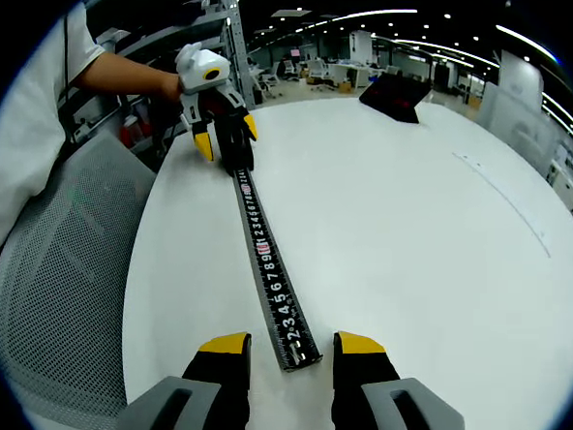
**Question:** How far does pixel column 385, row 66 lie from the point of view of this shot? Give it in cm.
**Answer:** ~382.0 centimetres

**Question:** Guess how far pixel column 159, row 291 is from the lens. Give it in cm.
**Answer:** ~16.3 centimetres

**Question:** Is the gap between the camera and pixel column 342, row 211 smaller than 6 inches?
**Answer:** nope

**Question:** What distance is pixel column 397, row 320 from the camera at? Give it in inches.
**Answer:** ~5.0 inches

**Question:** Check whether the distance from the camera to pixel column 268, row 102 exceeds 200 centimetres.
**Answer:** yep

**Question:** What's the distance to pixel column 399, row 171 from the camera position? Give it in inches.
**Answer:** ~10.3 inches

